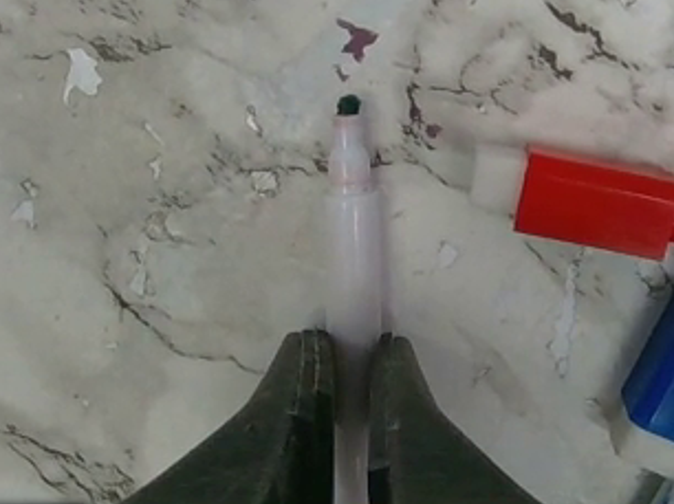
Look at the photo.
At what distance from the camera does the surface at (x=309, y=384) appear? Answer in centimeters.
approx. 11.7 cm
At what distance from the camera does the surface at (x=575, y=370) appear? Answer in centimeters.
approx. 14.7 cm
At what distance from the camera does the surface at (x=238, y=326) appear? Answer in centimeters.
approx. 15.5 cm
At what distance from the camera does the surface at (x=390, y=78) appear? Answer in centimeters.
approx. 13.8 cm
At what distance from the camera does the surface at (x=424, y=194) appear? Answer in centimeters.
approx. 14.2 cm
